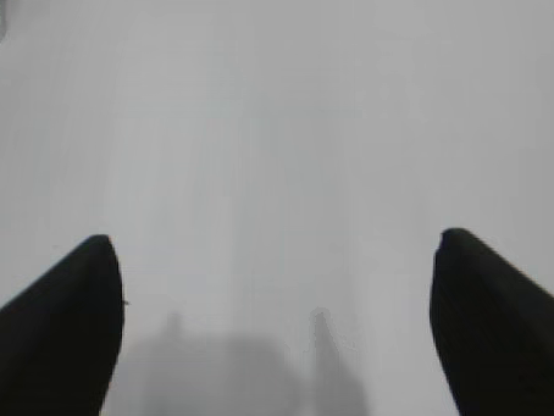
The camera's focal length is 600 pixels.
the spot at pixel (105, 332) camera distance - 0.112 metres
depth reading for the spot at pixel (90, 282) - 0.103 metres
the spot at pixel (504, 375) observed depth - 0.092 metres
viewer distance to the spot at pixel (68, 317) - 0.095 metres
